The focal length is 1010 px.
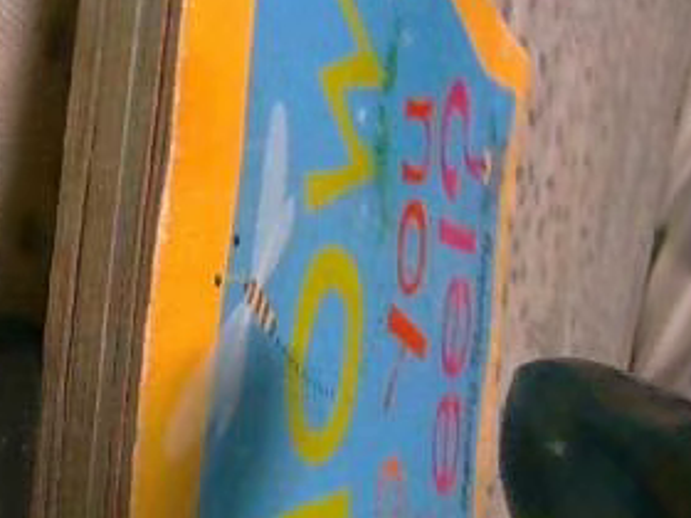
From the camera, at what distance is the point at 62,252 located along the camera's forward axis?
0.089 metres

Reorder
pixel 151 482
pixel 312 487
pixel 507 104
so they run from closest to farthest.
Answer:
pixel 151 482
pixel 312 487
pixel 507 104

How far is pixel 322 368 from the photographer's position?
0.441 ft

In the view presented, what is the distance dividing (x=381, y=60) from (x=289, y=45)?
39 mm

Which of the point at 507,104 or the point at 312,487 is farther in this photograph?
the point at 507,104

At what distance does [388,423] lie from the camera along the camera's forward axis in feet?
0.547

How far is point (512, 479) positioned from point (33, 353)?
4.8 centimetres

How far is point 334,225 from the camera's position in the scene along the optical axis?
0.137 meters

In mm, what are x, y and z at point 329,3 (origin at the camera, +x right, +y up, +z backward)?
(-2, 31, -128)

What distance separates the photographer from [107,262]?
0.088 metres

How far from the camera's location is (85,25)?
91 mm

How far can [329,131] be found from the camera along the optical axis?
0.132 metres

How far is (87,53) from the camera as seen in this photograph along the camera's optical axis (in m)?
0.090

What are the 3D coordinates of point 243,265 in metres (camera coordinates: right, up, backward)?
(-0.011, -0.001, -0.106)

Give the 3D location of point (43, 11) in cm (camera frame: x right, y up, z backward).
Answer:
(-2.9, 2.4, -9.5)

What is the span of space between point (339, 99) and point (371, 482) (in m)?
0.061

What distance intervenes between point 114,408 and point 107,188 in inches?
0.77

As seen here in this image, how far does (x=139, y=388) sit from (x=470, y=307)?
14.2cm

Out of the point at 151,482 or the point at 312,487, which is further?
the point at 312,487

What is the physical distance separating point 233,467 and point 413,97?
8.3 centimetres

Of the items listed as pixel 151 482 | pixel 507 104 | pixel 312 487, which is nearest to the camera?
pixel 151 482

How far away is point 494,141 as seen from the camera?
25.0 cm
